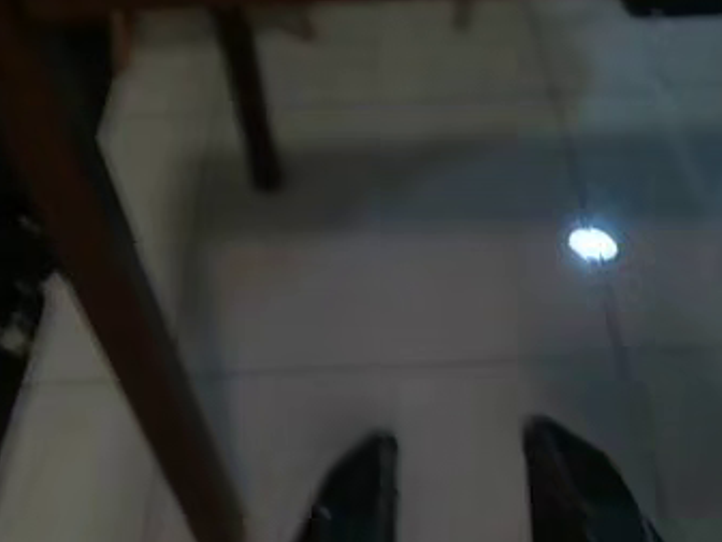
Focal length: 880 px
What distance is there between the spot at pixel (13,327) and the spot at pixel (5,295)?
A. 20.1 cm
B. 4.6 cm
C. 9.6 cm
B. 4.6 cm
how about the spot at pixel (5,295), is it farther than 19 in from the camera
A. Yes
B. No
A. Yes
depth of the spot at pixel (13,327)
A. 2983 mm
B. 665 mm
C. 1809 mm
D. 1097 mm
D. 1097 mm
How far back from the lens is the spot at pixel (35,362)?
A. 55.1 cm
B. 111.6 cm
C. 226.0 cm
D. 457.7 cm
B. 111.6 cm
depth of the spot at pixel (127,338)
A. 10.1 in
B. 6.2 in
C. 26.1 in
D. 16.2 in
C. 26.1 in
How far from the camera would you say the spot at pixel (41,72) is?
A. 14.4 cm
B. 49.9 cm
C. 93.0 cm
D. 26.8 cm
B. 49.9 cm
